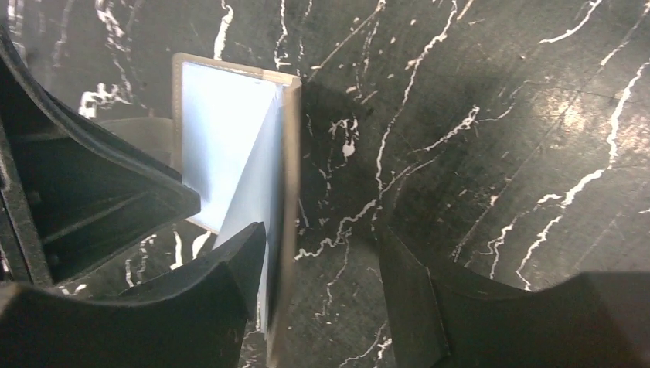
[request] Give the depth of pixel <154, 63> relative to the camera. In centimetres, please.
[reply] 20.8 cm
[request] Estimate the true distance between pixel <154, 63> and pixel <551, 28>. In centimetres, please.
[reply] 20.9 cm
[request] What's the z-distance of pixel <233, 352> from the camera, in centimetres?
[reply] 9.8 cm
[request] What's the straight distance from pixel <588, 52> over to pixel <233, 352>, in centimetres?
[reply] 15.6 cm
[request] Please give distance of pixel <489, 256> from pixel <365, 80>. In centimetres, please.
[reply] 9.7 cm
